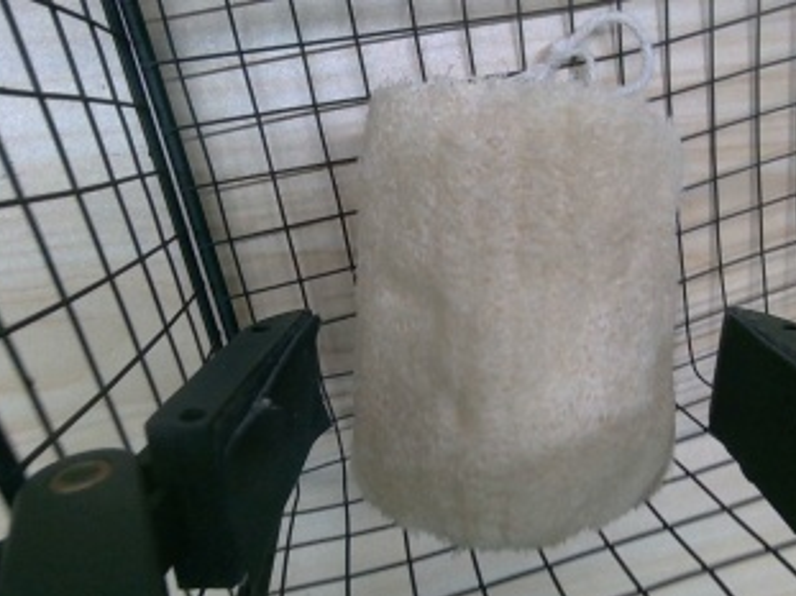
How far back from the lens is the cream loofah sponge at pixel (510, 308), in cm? 9 cm
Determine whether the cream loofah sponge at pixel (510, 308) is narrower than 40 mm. No
